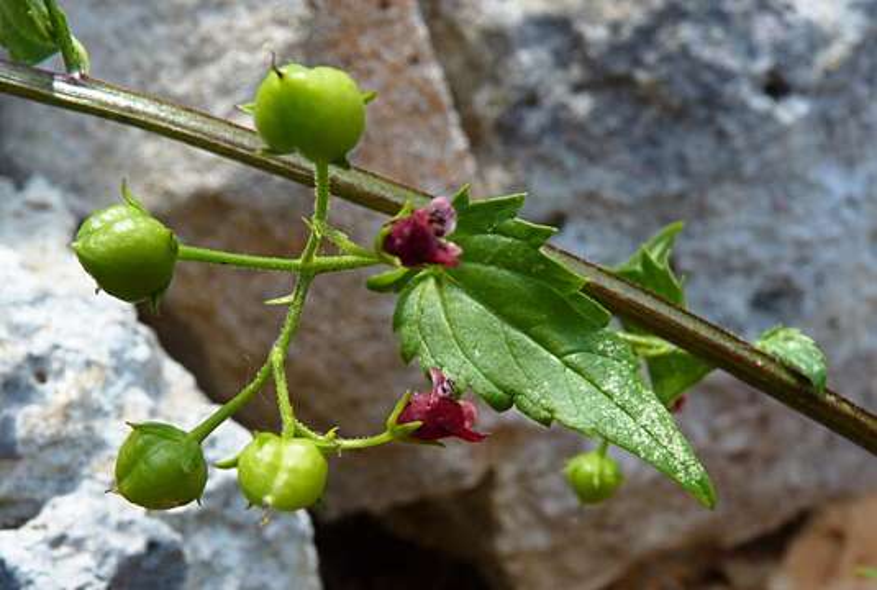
Give the depth of the green seed capsule at x=310, y=112 relative to the camera. Answer: 9.5 centimeters.
does the camera sit more than 20 centimeters from the red-purple flower at x=441, y=413
Yes or no? Answer: No.
Give the depth of the green leaf at x=535, y=340 relative to the camera. Answer: 10.2 centimeters.
Which is the closer of the two, the surface at x=464, y=308 or the surface at x=18, y=277? Answer: The surface at x=464, y=308.
If I'm looking through this camera, how far away is the surface at x=479, y=307? Answer: 10.3 centimeters.
